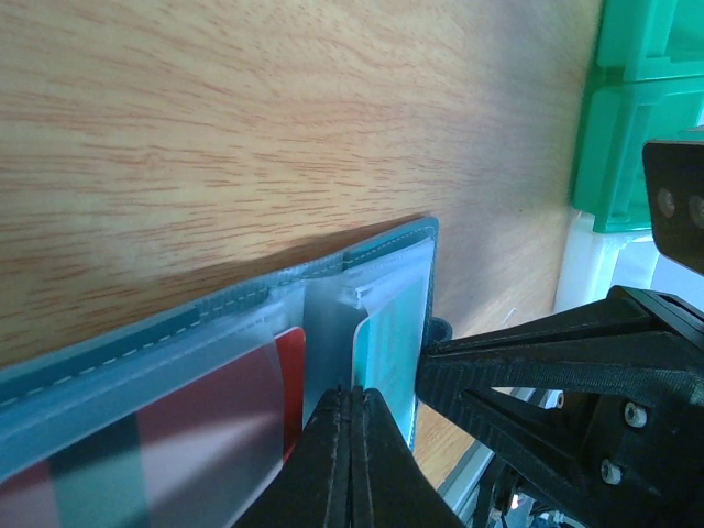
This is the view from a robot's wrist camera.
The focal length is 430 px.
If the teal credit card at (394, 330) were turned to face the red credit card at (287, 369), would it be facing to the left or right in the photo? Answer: left
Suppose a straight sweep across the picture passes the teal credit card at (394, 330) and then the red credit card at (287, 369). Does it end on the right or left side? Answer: left
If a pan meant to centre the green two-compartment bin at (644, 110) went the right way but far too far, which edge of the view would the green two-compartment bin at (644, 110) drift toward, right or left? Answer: left
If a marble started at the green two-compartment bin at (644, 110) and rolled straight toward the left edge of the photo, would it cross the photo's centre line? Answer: yes
